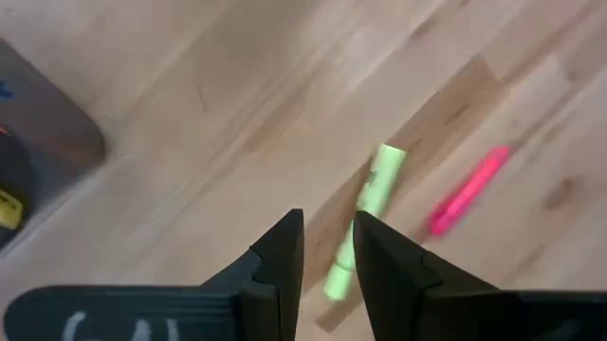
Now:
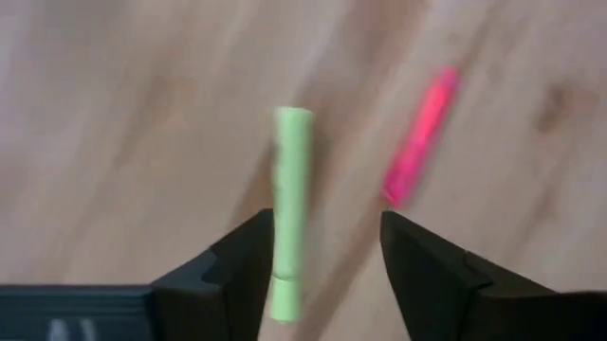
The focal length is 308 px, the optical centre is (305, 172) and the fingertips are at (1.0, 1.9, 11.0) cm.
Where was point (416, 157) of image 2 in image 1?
[462, 205]
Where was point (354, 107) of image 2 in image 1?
[430, 157]
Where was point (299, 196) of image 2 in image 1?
[377, 212]
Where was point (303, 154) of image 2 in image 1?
[389, 181]
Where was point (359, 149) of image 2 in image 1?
[424, 188]
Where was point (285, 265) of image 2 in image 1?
[348, 260]
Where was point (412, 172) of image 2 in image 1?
[455, 215]
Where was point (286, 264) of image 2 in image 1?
[349, 259]
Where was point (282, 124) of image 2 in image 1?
[382, 155]
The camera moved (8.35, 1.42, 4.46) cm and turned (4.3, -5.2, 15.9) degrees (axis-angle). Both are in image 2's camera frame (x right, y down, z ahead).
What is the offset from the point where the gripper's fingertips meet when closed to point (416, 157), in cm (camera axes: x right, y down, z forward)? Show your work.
Match in image 1: (462, 205)
Lens distortion: small
Without the rotation = (462, 205) rotated by (-4.3, 5.2, -15.9) degrees = (506, 180)
Disparity in x = 506 - 416 = 90 px
Pixels from centre = 506 - 305 = 201 px
Depth = (focal length * move right - pixels from centre * move ahead) / disparity = (308 * 8.35 - 201 * 4.46) / 90 = (2571.8 - 896.46) / 90 = 1675.34 / 90 = 18.6 cm
Right of the camera = (x - centre x) * depth / focal length = (416 - 305) * 18.6 / 308 = 6.7 cm
Down from the camera = (y - centre y) * depth / focal length = (157 - 172) * 18.6 / 308 = -0.9 cm
From the fingertips = (right, down, depth) - fingertips = (6.7, -0.9, 18.6) - (1.0, 1.9, 11.0) = (5.7, -2.8, 7.6) cm
Would closing now pinch that exact spot? no
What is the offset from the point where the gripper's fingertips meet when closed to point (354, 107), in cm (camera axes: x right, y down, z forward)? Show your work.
Match in image 1: (430, 157)
Lens distortion: small
Without the rotation = (430, 157) rotated by (-4.3, 5.2, -15.9) degrees = (457, 141)
Disparity in x = 457 - 354 = 103 px
Pixels from centre = 457 - 305 = 152 px
Depth = (focal length * move right - pixels from centre * move ahead) / disparity = (308 * 8.35 - 152 * 4.46) / 103 = (2571.8 - 677.92) / 103 = 1893.88 / 103 = 18.4 cm
Right of the camera = (x - centre x) * depth / focal length = (354 - 305) * 18.4 / 308 = 2.9 cm
Down from the camera = (y - centre y) * depth / focal length = (107 - 172) * 18.4 / 308 = -3.9 cm
From the fingertips = (right, down, depth) - fingertips = (2.9, -3.9, 18.4) - (1.0, 1.9, 11.0) = (1.9, -5.8, 7.4) cm
Would closing now pinch that exact spot? no
